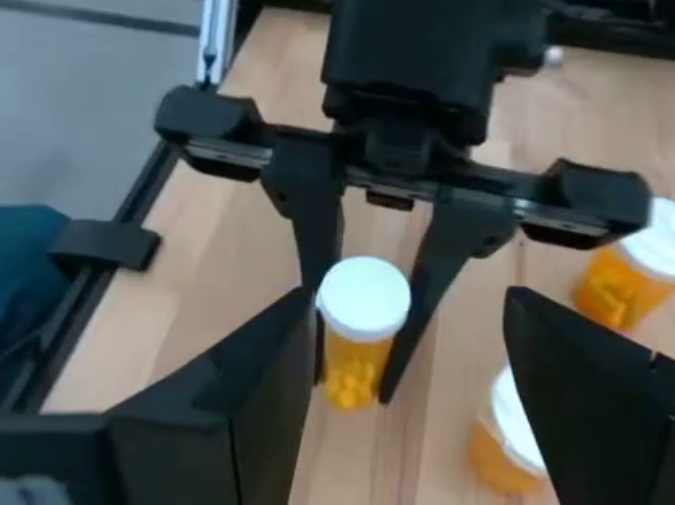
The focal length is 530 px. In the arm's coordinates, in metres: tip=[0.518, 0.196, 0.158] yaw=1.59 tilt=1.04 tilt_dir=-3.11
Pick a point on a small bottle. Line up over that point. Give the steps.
Small bottle: pixel (365, 288)
Spot straight below the gripper: (385, 485)
Gap right in the picture ≈ -0.010 m
Gap up in the picture ≈ 0.024 m
Picture right, in the arm's axes = (cos(yaw), sin(yaw)) = (cos(1.59), sin(1.59)) = (-0.019, 1.000)
Picture up, in the arm's axes = (-sin(yaw), cos(yaw)) = (-1.000, -0.019)
Move = gap right × picture right + gap up × picture up = -0.010 × (-0.019, 1.000) + 0.024 × (-1.000, -0.019) = (-0.024, -0.010) m
New position = tip + move = (0.518, 0.196) + (-0.024, -0.010) = (0.494, 0.186) m
Length of the move = √((-0.024)² + (-0.010)²) = 0.026 m
Lined up already (within 0.02 m)? 0.026 ≥ 0.02, so no
